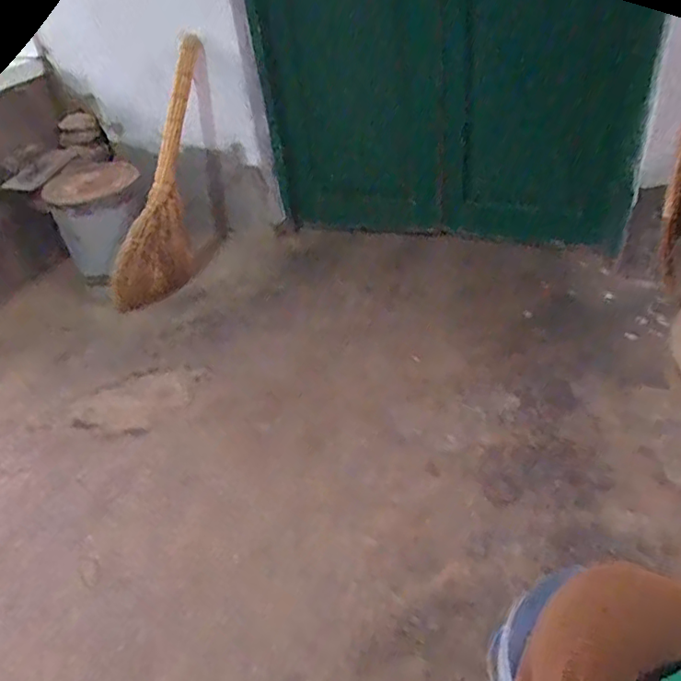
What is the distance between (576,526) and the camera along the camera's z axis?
907 millimetres

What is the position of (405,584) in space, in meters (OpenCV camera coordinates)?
(0.099, 0.373, 0.872)

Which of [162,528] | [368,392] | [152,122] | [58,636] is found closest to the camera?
[58,636]

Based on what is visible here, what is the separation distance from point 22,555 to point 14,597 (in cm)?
7.7

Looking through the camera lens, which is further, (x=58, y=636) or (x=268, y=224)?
(x=268, y=224)

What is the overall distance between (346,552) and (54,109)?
151.7cm

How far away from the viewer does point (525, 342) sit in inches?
47.83

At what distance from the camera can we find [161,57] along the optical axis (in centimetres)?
151.0

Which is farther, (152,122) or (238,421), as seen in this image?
(152,122)

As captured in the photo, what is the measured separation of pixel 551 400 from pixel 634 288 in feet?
1.394

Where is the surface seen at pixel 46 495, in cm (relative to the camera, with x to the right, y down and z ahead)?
(-55.0, 29.0, 106.9)

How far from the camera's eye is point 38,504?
3.458ft

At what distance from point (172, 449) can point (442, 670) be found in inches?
25.24

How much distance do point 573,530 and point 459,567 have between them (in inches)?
7.63

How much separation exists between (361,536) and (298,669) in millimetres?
227

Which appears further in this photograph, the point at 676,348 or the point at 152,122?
the point at 152,122

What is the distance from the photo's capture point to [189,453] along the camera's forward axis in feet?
3.682

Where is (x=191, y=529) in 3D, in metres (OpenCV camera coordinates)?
(-0.254, 0.323, 0.975)

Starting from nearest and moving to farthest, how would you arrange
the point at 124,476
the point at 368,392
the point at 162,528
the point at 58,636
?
the point at 58,636
the point at 162,528
the point at 124,476
the point at 368,392

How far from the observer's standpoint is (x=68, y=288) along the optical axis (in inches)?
63.17

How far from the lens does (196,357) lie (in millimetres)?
1334

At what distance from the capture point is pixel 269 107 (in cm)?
162.4

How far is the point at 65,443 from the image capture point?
118.1 centimetres
